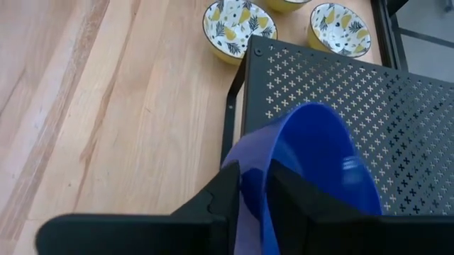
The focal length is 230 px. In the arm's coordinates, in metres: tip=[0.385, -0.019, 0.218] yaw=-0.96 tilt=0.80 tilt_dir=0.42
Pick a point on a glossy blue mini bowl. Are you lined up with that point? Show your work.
Glossy blue mini bowl: pixel (303, 140)
Spot straight below the gripper: (251, 167)
Gap right in the image ≈ 0.047 m
Gap up in the image ≈ 0.031 m
Image right, in the arm's axes = (cos(yaw), sin(yaw)) = (cos(-0.96), sin(-0.96)) = (0.574, -0.819)
Image up, in the arm's axes = (-sin(yaw), cos(yaw)) = (0.819, 0.574)
Move = gap right × image right + gap up × image up = 0.047 × (0.574, -0.819) + 0.031 × (0.819, 0.574) = (0.052, -0.021) m
New position = tip + move = (0.385, -0.019) + (0.052, -0.021) = (0.437, -0.040) m
Distance to move = √(0.052² + (-0.021)²) = 0.056 m
Lined up (within 0.02 m)? 0.056 ≥ 0.02, so no
